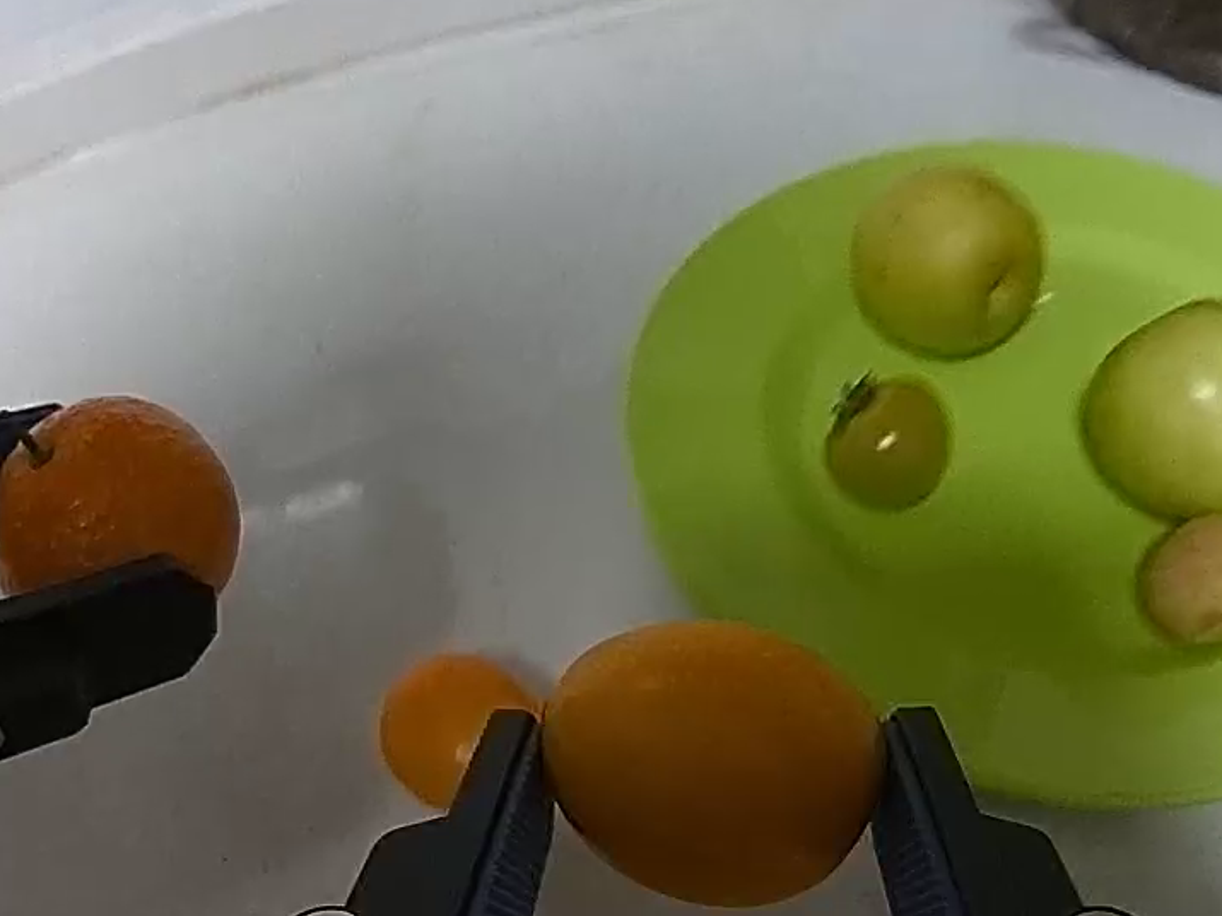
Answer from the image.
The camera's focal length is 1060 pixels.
[request] Of the left or right border of the picture, which does the small tan fruit located at 1205,578 sit away from?
[reply] left
[request] If the only one of the smooth oval orange located at 715,761 and the small tan fruit located at 1205,578 left unmoved is the one nearest the lens, is the small tan fruit located at 1205,578 left unmoved?
[reply] no
[request] Slicing the image top to bottom at a point between the small green tomato located at 886,441 and the small tan fruit located at 1205,578, would the small tan fruit located at 1205,578 be in the right or left half?
[reply] right
[request] Scanning the photo from top to bottom, which of the smooth oval orange located at 715,761 or the small green tomato located at 886,441 would you reach last?
[reply] the smooth oval orange
[request] Would the small green tomato located at 886,441 survive a crop that discards the right half of the image?
[reply] no
